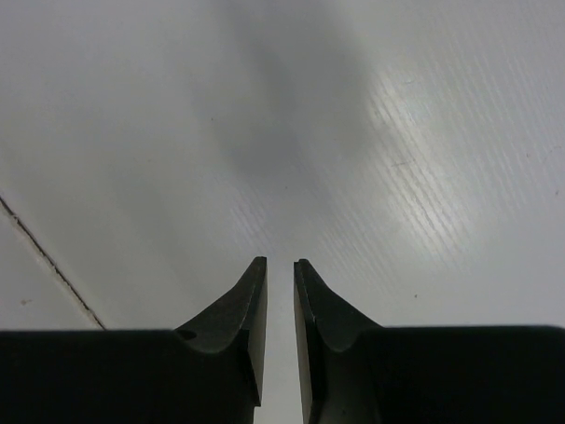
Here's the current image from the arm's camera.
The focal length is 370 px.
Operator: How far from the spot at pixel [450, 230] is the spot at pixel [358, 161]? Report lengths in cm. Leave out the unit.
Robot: 7.5
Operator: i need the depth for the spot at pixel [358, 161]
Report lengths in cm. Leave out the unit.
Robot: 23.1
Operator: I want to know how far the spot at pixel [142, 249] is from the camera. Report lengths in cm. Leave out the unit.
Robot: 27.4
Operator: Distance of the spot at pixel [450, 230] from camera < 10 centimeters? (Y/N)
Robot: N.
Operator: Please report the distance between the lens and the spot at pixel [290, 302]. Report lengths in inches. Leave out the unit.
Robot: 10.6
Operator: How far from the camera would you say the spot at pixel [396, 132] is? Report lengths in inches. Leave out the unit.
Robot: 8.8
